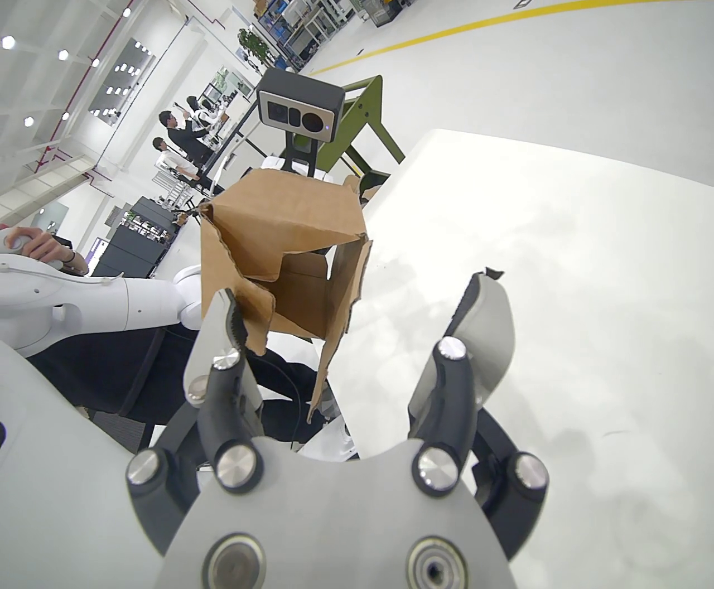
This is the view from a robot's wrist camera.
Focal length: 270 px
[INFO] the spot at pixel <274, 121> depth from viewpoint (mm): 223
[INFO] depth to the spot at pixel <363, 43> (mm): 3138
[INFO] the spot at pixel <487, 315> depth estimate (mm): 85
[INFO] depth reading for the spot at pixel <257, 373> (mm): 947
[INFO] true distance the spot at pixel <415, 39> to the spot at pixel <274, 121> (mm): 2959
